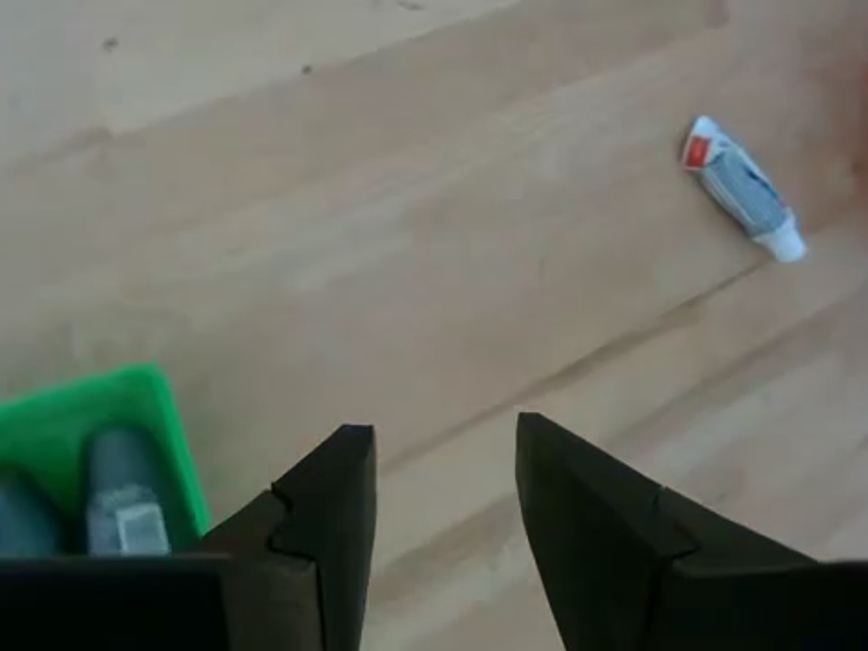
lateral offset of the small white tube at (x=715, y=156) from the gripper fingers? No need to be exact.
Just about 17 cm right.

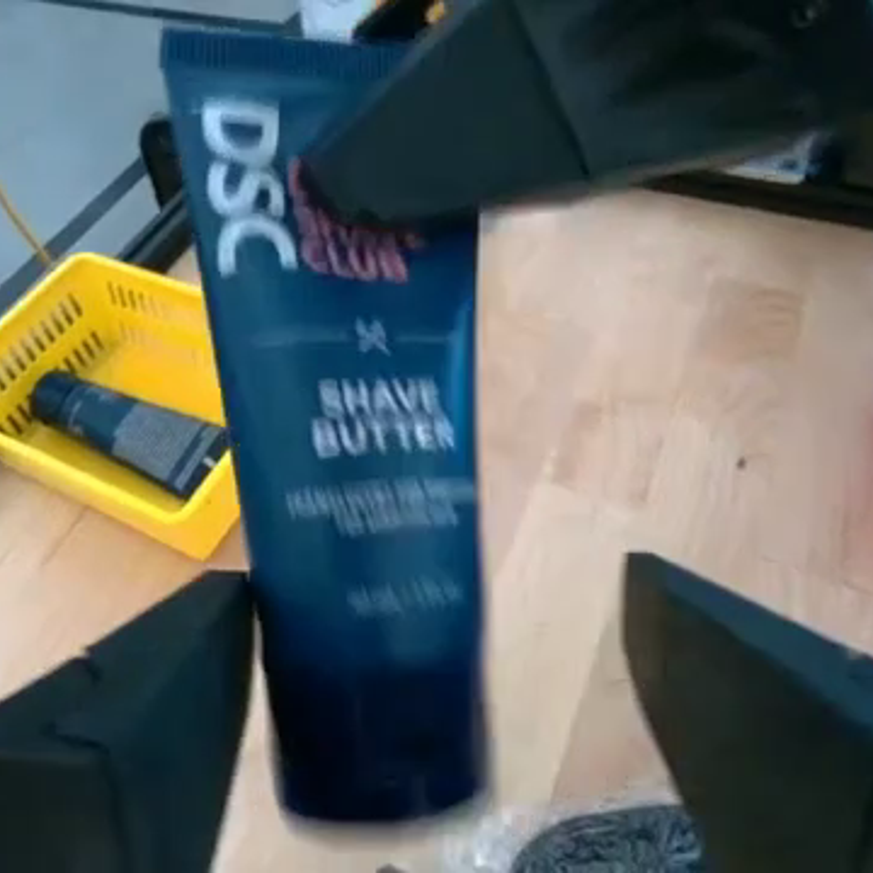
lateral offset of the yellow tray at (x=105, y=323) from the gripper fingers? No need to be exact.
Just about 15 cm left.

